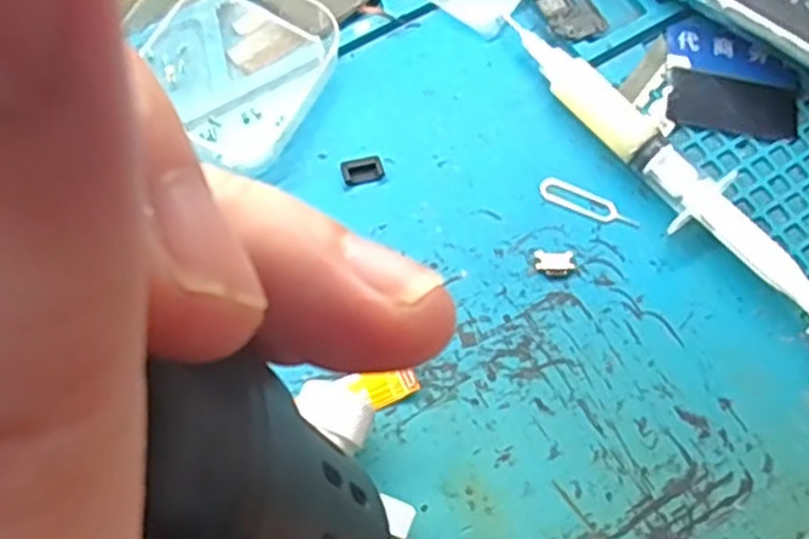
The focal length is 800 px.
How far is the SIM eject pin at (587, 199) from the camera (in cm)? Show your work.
Opposite edges: (539, 185), (636, 226)
Actual span ≈ 3.3 cm
Span in pixels = √((636 - 539)² + (226 - 185)²) = 105 px
Distance = focal length · actual span / span in pixels = 800 · 3.3 / 105 = 25.1 cm
